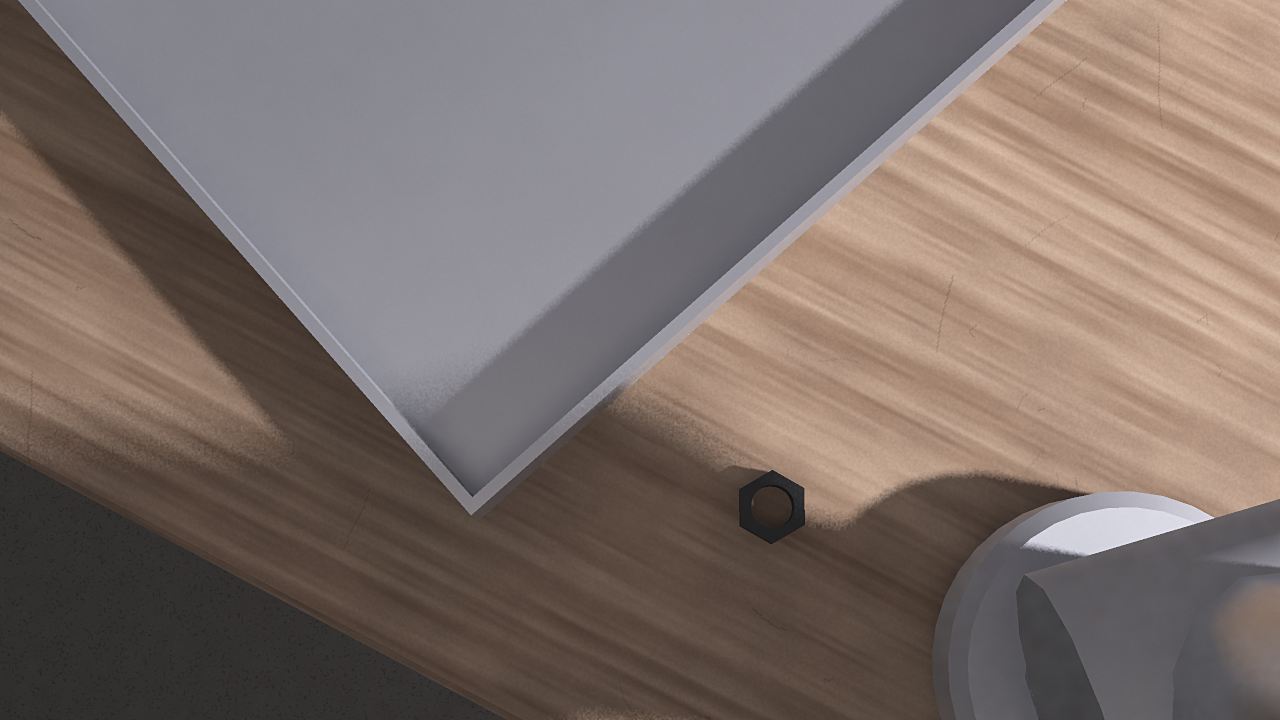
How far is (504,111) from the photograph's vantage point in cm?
53.6

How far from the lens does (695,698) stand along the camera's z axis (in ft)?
1.714

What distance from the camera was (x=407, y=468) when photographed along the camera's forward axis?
0.529 meters

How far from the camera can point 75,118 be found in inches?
21.22

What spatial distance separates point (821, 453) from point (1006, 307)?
0.201ft

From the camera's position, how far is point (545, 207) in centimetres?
53.4

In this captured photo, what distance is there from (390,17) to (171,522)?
142 mm

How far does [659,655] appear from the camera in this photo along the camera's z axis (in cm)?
52.4

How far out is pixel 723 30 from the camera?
1.769 feet

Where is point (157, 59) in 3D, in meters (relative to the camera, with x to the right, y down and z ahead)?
(-0.125, -0.078, 0.538)

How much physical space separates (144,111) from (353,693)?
2.120 feet

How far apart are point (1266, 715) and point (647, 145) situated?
262 millimetres

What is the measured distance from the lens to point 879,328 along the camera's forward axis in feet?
1.750

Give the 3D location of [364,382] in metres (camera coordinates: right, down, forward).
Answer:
(-0.067, 0.005, 0.503)
